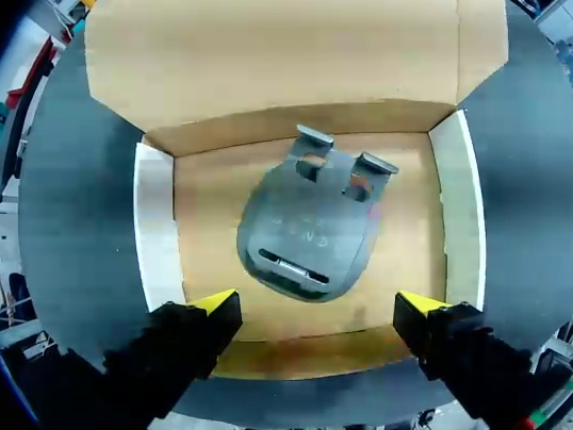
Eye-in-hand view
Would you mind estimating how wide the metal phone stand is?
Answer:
About 7.8 centimeters.
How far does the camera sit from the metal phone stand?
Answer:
About 12.1 centimeters from the camera.
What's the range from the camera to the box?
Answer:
I'd say 11.4 centimeters.
